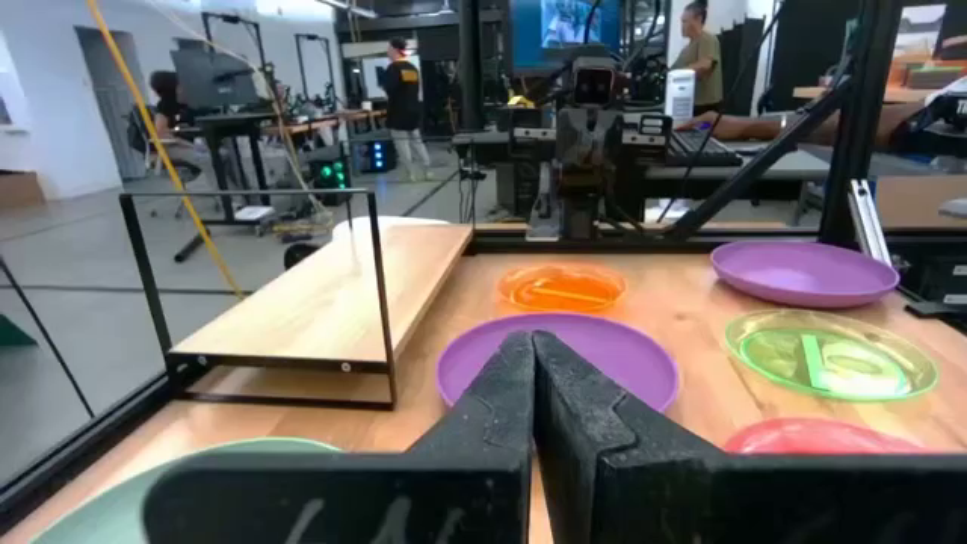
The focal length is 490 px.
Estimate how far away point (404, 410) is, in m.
0.400
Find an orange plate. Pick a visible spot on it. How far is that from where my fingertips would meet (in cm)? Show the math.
Where the fingertips would meet: at (532, 362), depth ≈ 11.0 cm
Orange plate: at (546, 287), depth ≈ 62.1 cm
Ahead = object depth − fingertip depth = 62.1 − 11.0 = 51.1 cm
Right of the fingertips ≈ 6.4 cm
Down from the fingertips ≈ -0.5 cm
Total distance = √(ahead² + right² + down²) = √(51.1² + 6.4² + (-0.5)²) = 51.5 cm
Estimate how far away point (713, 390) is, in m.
0.401
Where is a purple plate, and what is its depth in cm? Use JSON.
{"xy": [807, 274], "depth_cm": 62.9}
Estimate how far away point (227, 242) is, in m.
4.074
